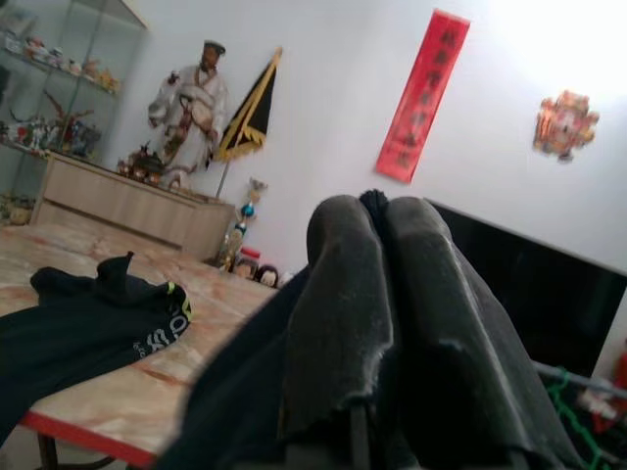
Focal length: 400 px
### Determine whether the spot at (190, 282) is positioned at a distance of less than 0.5 meters from the camera. True or false?
False

### How far back from the lens is the spot at (439, 222) (meters)? Reply in plain English.
I'd estimate 0.083 meters.

### camera to the spot at (4, 427) distance pls
Answer in meters. Reply in plain English.
Estimated at 0.384 meters.

### camera distance: the spot at (204, 280) less than the spot at (4, 389)? True or false?
False

### The spot at (194, 327): more than 1 meter from the lens or not? True or false?
False

### What's the distance from my viewpoint to the spot at (314, 226) (meters)? Reply in plain English.
About 0.091 meters from the camera.

### Report the point-to-point distance between the spot at (194, 327) and the spot at (4, 389). Answer in meters. Reply in plain English.
I get 0.400 meters.

### How distant is the spot at (439, 222) from the spot at (4, 427) (meters)? Reply in plain English.
0.484 meters or so.

